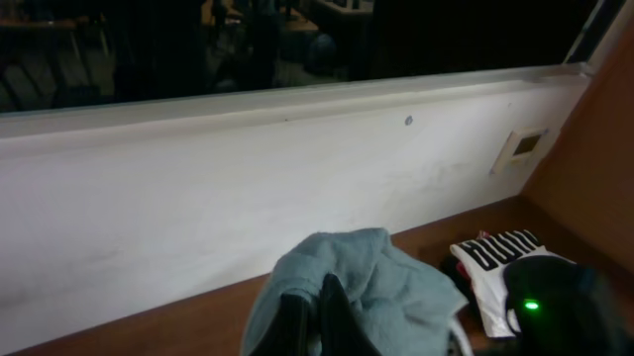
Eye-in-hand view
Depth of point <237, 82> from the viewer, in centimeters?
It's 45.2 cm away.
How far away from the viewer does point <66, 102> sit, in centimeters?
It's about 38.2 cm away.
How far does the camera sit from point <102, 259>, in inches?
Around 19.2 in.
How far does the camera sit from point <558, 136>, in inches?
Maybe 34.6 in.
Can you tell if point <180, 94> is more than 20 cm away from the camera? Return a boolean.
True
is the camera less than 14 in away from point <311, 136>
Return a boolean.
False
